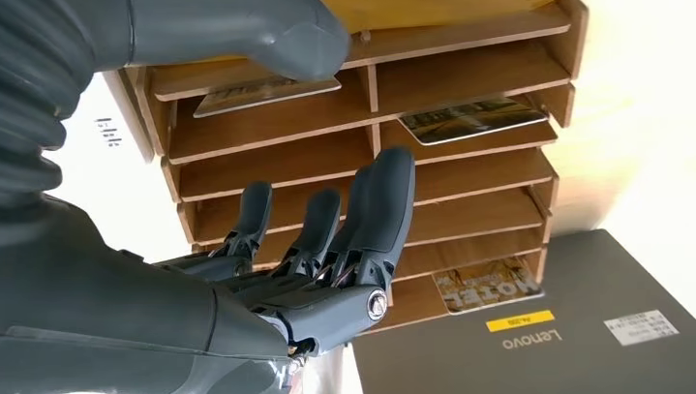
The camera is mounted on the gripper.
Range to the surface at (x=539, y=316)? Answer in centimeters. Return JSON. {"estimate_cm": 43.3}
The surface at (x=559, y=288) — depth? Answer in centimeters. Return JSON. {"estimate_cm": 45.8}
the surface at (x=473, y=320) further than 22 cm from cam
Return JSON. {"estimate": true}
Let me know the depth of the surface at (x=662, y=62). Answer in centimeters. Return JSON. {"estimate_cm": 32.8}
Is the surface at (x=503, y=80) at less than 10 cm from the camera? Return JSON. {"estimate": false}
